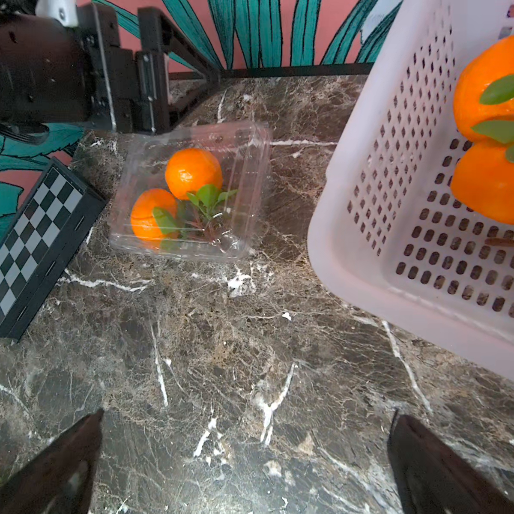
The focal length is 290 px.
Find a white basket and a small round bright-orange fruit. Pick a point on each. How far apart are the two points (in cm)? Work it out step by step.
White basket: pixel (400, 254), depth ≈ 24.2 cm
Small round bright-orange fruit: pixel (192, 170), depth ≈ 29.5 cm
Gap across the image ≈ 20.2 cm
Depth gap = 29.5 - 24.2 = 5.3 cm
Total distance = √(gap across the image² + depth gap²) = √(20.2² + 5.3²) = 20.9 cm
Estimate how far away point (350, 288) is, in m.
0.16
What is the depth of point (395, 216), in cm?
23.9
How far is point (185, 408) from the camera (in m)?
0.29
